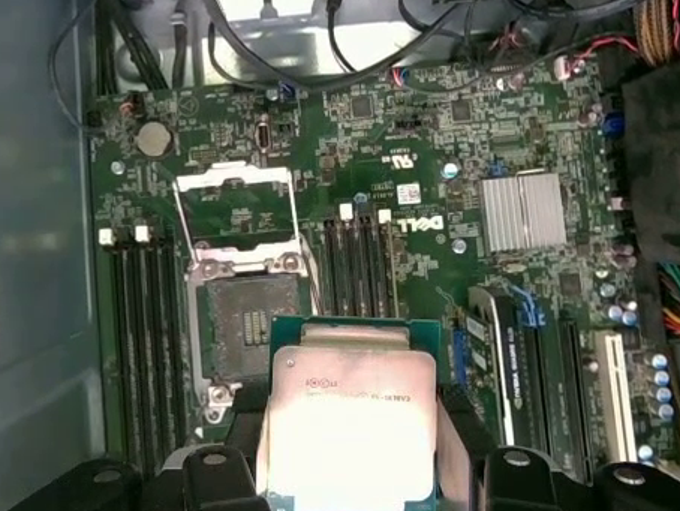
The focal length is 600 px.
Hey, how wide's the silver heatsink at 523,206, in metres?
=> To fit around the silver heatsink at 523,206, the fingers should spread 0.044 metres.
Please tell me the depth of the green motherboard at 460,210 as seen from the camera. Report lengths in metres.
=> The camera sees the green motherboard at 460,210 at a depth of 0.345 metres.
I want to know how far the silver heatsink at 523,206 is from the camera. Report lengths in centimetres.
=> Along the camera's viewing axis, the silver heatsink at 523,206 is 33.7 centimetres out.
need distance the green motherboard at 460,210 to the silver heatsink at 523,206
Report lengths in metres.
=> A string stretched from the green motherboard at 460,210 to the silver heatsink at 523,206 would measure 0.035 metres.
